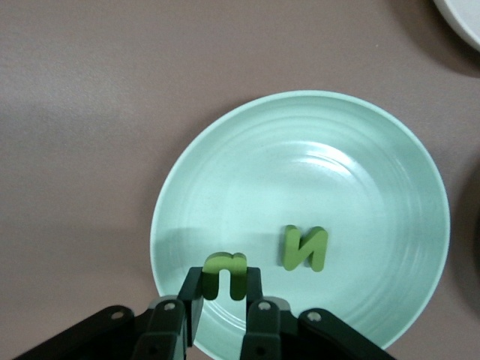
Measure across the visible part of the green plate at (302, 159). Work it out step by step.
True size ~ 19.3 cm
Edge pixels: (169, 174), (448, 241)
Apparent size = sqrt((448 - 169)**2 + (241 - 174)**2) = 287 px
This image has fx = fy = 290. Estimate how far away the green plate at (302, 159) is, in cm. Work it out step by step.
Depth = focal length * true size / apparent size = 290 * 19.3 / 287 = 19.5 cm
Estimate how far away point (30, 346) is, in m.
0.21
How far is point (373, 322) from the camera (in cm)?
21.6
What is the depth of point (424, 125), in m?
0.21
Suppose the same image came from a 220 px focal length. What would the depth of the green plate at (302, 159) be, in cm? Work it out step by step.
Depth = focal length * true size / apparent size = 220 * 19.3 / 287 = 14.8 cm
